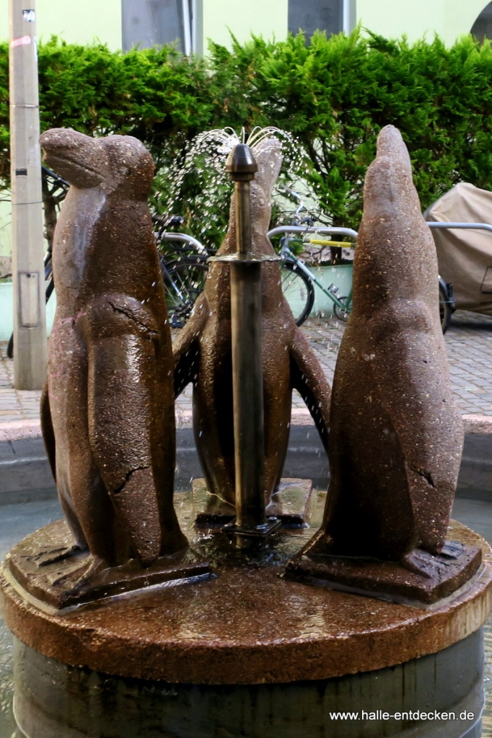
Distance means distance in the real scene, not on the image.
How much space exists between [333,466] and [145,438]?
0.60 meters

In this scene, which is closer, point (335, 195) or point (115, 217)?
point (115, 217)

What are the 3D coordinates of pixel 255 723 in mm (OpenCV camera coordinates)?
(24, 933, 2496)

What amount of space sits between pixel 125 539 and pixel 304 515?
0.90m

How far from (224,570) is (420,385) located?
87 centimetres

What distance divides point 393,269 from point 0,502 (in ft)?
9.33

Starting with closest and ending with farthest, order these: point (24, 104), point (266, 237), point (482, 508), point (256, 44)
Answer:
point (266, 237)
point (482, 508)
point (24, 104)
point (256, 44)

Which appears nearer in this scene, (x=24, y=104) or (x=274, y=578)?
(x=274, y=578)

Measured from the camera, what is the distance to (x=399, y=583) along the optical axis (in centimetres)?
270

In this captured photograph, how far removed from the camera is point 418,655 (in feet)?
8.52

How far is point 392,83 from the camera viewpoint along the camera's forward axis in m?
10.9

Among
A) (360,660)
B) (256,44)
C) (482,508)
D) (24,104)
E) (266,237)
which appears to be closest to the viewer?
(360,660)

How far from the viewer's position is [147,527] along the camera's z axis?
2787mm

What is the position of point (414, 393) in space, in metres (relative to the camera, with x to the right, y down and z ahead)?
(0.48, 0.07, 2.70)

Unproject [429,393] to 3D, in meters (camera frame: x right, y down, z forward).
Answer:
(0.52, 0.07, 2.70)

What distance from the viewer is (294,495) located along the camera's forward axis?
3738 millimetres

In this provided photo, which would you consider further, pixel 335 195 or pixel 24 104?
pixel 335 195

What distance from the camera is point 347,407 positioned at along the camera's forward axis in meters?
2.89

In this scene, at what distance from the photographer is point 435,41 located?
36.4ft

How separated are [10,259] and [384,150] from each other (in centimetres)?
872

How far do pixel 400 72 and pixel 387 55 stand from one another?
34 centimetres

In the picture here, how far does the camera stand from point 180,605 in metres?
2.71

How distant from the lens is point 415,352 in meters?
2.73
